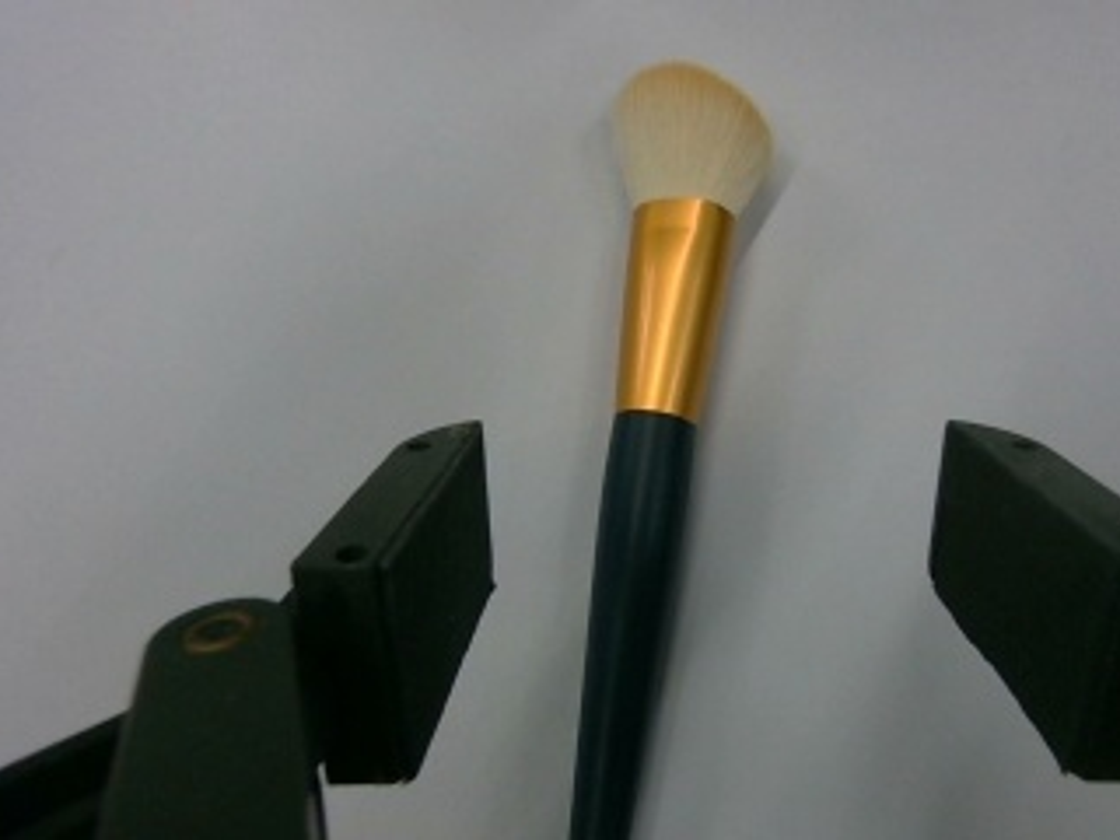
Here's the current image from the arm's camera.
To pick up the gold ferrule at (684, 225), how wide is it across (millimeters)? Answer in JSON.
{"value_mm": 20}
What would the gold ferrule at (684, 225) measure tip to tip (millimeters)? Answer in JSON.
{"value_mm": 45}
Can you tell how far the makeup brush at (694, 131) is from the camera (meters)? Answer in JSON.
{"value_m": 0.162}
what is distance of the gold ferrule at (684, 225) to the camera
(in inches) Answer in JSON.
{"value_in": 6.3}
